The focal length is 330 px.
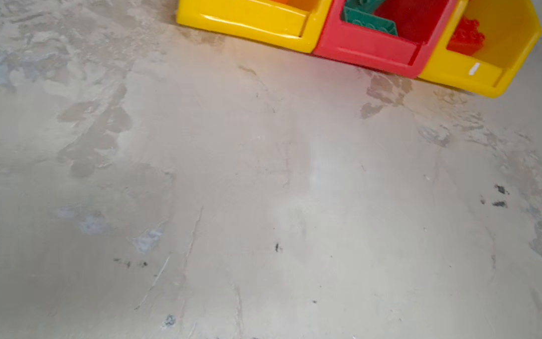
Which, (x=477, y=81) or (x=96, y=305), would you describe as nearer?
(x=96, y=305)

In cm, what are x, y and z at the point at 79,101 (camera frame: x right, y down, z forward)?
(-13.6, -4.5, 22.2)

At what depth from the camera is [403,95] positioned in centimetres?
38.9

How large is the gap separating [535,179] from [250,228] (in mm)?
385

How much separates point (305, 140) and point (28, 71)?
0.219 metres

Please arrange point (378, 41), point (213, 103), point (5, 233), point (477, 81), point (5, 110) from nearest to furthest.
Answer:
1. point (5, 233)
2. point (5, 110)
3. point (213, 103)
4. point (378, 41)
5. point (477, 81)

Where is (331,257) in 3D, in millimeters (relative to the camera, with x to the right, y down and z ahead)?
(46, 68, 279)

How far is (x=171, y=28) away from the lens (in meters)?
0.277

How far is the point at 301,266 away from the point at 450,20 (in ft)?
0.819

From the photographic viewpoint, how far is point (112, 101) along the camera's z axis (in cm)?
23.4

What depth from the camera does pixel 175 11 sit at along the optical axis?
0.932 ft

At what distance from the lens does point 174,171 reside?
0.239 m

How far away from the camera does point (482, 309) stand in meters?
0.340

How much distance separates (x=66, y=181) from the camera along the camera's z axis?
7.93 inches

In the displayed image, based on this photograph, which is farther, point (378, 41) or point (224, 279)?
point (378, 41)

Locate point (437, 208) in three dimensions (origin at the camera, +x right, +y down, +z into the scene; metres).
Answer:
(0.160, 0.037, 0.356)

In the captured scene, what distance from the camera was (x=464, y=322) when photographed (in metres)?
0.324

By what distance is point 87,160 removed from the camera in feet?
0.696

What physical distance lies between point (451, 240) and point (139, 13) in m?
0.345

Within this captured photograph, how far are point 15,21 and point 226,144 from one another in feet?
0.561

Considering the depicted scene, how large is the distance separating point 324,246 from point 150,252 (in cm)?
13.9

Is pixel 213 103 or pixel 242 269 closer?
pixel 242 269

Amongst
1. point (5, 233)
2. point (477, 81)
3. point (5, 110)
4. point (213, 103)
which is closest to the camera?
point (5, 233)
